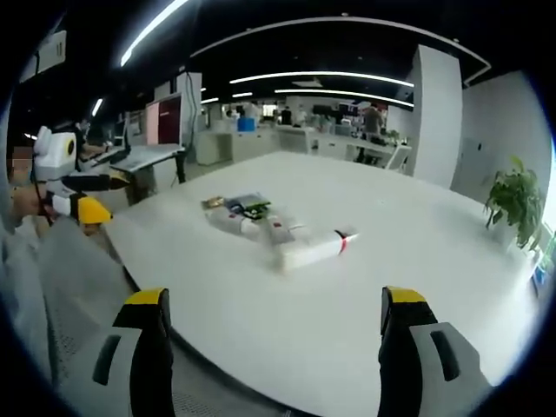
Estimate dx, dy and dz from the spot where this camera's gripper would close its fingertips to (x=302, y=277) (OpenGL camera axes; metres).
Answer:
(0.034, -0.056, -0.157)

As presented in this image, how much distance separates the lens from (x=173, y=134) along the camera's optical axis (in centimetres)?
64.3

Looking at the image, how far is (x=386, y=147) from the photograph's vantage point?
233.5 cm

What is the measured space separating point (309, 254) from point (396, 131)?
17.885ft

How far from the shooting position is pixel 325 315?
0.218 m

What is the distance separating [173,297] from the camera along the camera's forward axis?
0.759 ft

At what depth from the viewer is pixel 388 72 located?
9.246 feet

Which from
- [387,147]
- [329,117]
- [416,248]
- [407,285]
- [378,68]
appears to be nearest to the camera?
[407,285]

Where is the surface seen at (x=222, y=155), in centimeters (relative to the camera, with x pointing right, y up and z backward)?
(-109.7, 112.9, -367.4)

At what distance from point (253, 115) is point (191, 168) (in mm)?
2301

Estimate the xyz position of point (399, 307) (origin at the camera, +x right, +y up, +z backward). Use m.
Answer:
(0.064, -0.051, -0.069)

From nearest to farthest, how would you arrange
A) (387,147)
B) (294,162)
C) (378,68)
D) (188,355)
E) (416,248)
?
(188,355) < (416,248) < (294,162) < (387,147) < (378,68)

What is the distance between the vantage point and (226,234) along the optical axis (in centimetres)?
38.8

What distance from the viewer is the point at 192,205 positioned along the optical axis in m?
0.512

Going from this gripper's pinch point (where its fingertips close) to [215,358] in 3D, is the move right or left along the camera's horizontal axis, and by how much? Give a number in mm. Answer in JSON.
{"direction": "left", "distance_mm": 82}

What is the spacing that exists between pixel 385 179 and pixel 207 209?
825 millimetres

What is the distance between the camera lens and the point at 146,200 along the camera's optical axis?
0.548 metres

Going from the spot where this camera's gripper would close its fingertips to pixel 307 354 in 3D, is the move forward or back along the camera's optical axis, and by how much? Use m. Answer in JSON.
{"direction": "forward", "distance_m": 0.039}

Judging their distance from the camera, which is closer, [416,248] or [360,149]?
[416,248]

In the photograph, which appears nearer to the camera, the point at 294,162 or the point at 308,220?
the point at 308,220

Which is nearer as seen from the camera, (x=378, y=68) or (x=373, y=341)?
(x=373, y=341)

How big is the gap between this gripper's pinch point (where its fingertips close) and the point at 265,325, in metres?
0.128

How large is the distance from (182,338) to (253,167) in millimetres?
801

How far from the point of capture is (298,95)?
4694 mm

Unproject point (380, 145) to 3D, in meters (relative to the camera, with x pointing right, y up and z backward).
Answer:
(1.684, 1.023, -2.477)

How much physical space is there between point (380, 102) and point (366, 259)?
5406 millimetres

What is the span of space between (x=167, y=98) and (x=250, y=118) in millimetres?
2680
